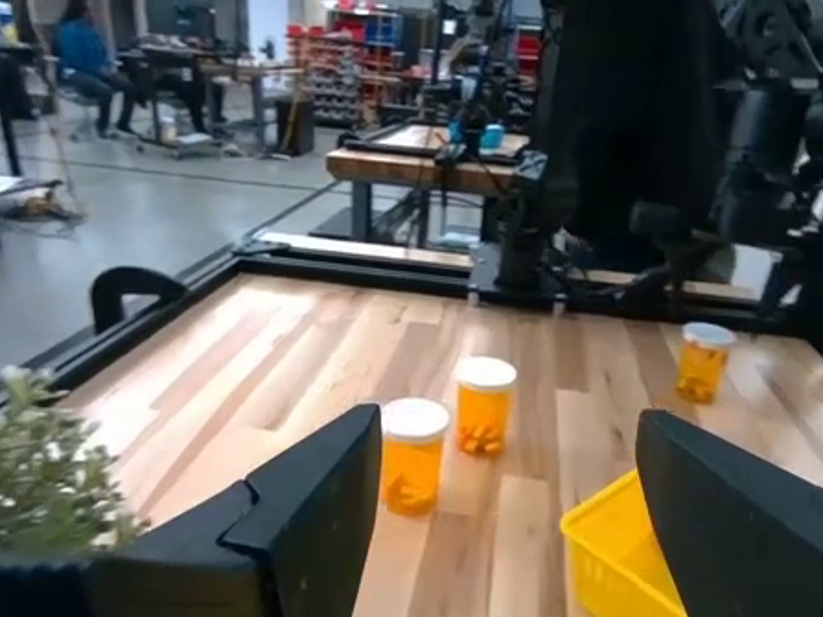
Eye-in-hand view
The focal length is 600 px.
the pill bottles depth (meters):
0.45
